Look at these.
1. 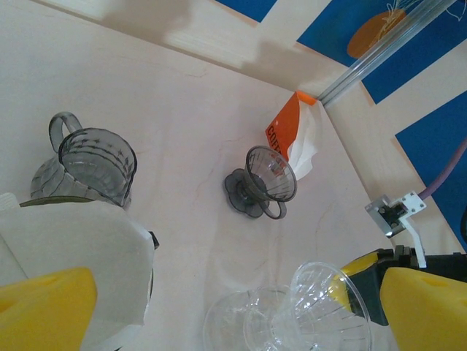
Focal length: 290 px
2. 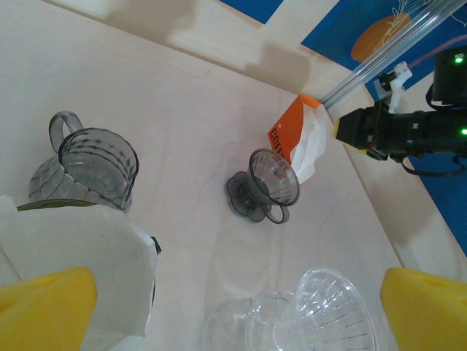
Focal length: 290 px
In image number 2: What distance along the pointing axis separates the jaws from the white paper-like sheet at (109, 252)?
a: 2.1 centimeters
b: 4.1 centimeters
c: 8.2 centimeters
c: 8.2 centimeters
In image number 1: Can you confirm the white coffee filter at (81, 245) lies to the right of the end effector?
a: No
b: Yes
a: No
